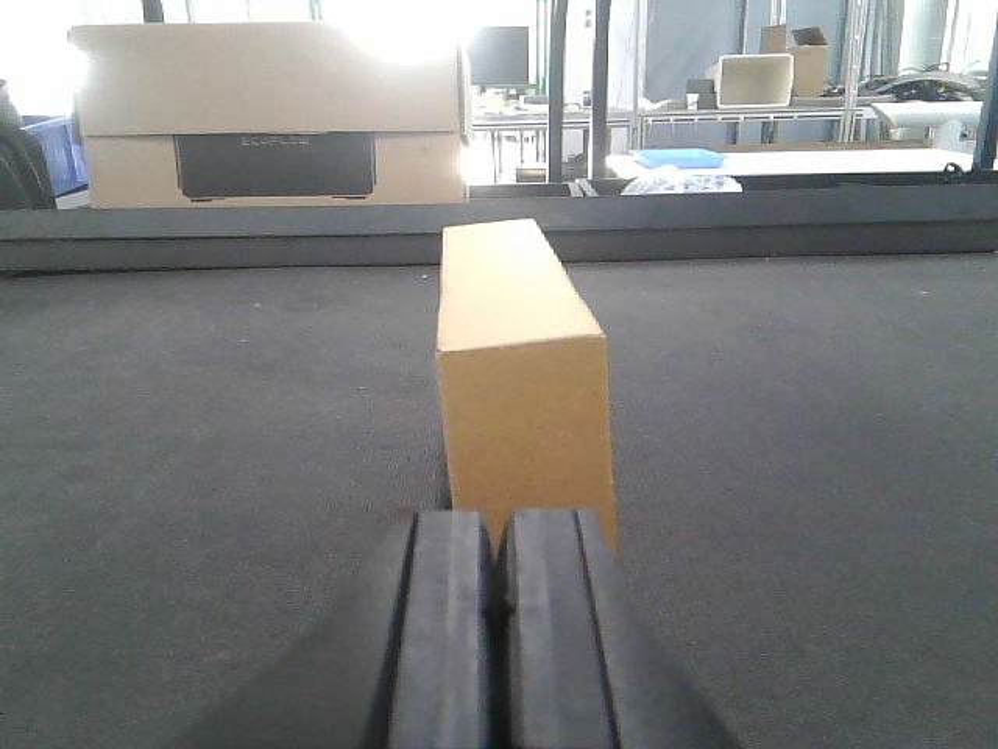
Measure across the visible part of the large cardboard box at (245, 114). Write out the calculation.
Physical size ≈ 47.0 cm
Edge pixels: (74, 116), (463, 112)
Apparent size = √((463 - 74)² + (116 - 112)²) = 389 px
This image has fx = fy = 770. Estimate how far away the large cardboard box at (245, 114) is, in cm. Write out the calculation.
Distance from the camera = focal length × physical size / apparent size = 770 × 47.0 / 389 = 93.0 cm
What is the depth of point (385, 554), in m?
0.102
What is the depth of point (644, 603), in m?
0.351
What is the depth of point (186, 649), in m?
0.333
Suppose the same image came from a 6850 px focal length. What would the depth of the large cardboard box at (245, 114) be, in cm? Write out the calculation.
Distance from the camera = focal length × physical size / apparent size = 6850 × 47.0 / 389 = 827.6 cm
